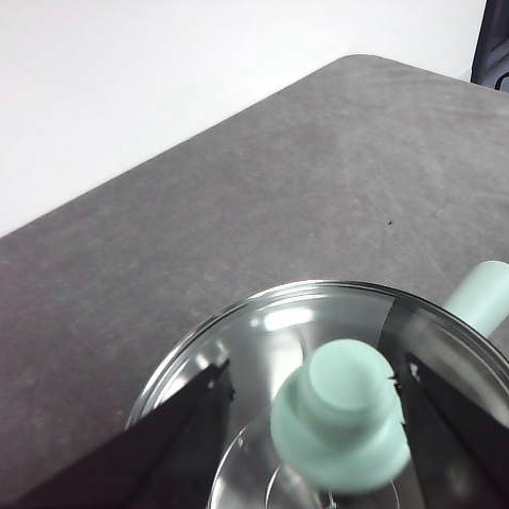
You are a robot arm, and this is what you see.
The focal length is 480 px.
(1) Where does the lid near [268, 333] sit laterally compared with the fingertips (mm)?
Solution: 24mm left, roughly.
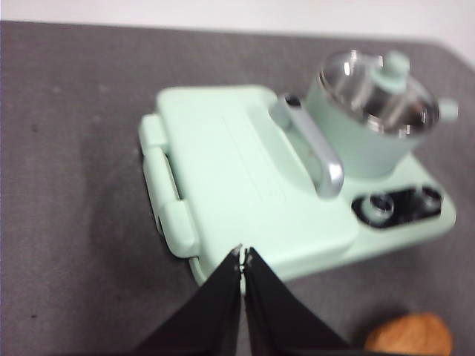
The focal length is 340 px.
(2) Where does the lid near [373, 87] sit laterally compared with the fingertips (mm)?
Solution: 156mm right, roughly.
